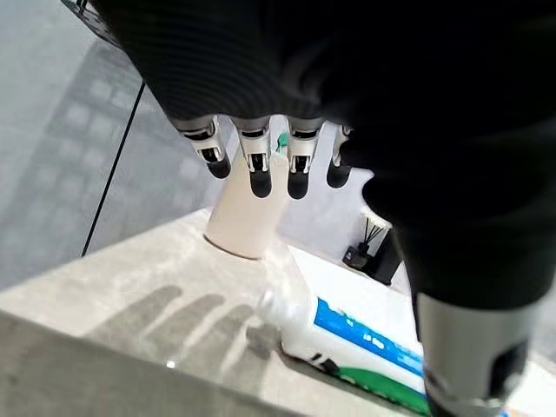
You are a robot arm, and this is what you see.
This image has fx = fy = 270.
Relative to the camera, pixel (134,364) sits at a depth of 4.2 in.
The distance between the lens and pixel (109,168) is 21.8 in.
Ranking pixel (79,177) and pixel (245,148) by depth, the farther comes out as pixel (79,177).
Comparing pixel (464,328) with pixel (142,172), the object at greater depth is pixel (142,172).
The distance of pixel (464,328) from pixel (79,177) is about 26.6 in.
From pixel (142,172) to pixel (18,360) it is 21.2 in.
